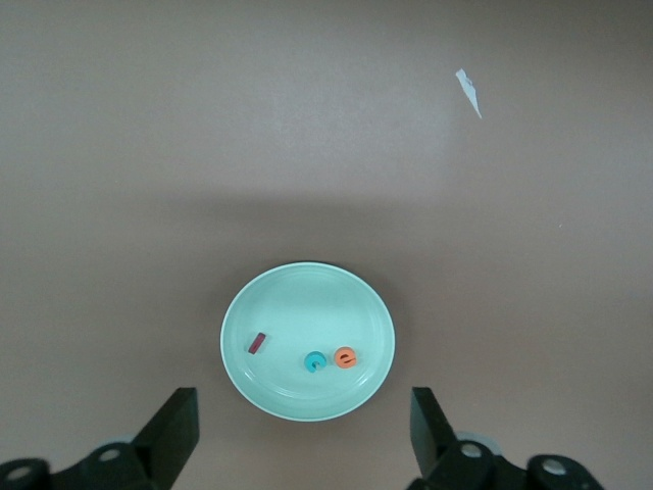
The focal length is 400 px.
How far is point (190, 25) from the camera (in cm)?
39.1
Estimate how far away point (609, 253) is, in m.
0.459
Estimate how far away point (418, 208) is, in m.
0.441
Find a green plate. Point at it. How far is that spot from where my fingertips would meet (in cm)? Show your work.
Where the fingertips would meet: at (304, 399), depth ≈ 16.4 cm
Green plate: at (309, 306), depth ≈ 45.9 cm
Forward = object depth − fingertip depth = 45.9 − 16.4 = 29.5 cm
Right of the fingertips ≈ -1.3 cm
Down from the fingertips ≈ 0.4 cm
Total distance = √(forward² + right² + down²) = √(29.5² + (-1.3)² + 0.4²) = 29.5 cm
